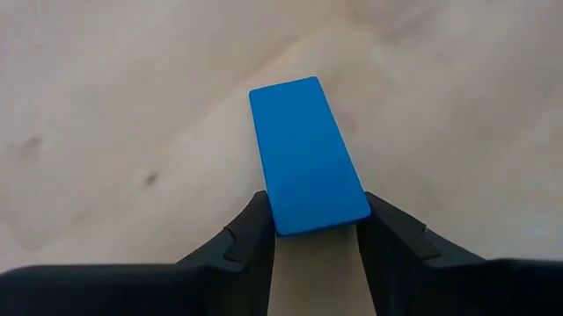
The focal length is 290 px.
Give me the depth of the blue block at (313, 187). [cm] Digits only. 9.2
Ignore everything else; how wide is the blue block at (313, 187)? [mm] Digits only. 29
